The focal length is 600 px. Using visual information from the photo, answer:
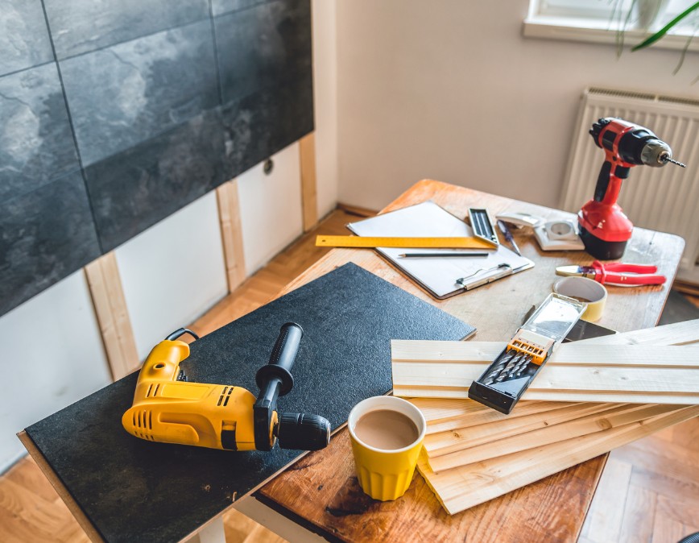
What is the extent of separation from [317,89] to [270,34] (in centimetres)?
47

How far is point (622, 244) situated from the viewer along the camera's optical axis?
1378 mm

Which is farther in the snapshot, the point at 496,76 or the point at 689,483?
the point at 496,76

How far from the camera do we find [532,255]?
1.41 m

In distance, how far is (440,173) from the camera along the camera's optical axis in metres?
2.88

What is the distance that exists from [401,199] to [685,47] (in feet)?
4.30

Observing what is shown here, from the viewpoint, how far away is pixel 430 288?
4.21ft

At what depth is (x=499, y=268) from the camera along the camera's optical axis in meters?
1.34

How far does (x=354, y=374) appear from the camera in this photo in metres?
1.03

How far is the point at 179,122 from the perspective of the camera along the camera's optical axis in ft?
6.68

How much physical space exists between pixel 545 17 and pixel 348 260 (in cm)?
165

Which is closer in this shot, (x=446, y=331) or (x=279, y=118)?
(x=446, y=331)

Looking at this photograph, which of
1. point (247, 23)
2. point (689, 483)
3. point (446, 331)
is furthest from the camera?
point (247, 23)

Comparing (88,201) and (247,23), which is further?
(247,23)

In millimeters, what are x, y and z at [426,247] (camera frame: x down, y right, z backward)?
(-57, 184, -1429)

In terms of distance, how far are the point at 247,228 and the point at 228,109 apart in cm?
57

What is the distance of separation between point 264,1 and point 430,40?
75cm

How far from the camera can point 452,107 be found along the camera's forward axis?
269cm

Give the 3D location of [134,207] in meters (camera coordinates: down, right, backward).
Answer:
(-0.21, -0.70, -1.95)

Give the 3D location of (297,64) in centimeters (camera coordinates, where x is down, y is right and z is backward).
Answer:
(-89, -22, -258)

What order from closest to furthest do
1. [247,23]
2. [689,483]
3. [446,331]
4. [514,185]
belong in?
[446,331], [689,483], [247,23], [514,185]

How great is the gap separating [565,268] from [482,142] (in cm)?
148

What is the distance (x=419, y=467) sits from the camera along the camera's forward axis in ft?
2.83
